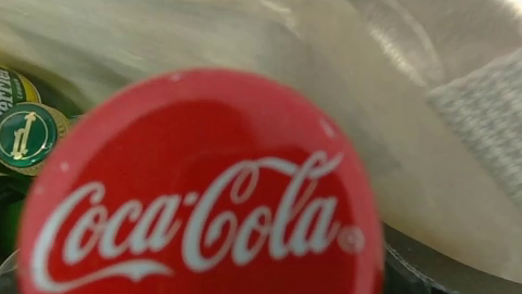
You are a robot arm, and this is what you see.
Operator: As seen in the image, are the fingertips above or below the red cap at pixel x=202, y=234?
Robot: above
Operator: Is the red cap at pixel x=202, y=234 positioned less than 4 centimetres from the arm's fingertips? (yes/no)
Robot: no
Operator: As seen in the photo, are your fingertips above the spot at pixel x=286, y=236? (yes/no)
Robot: yes
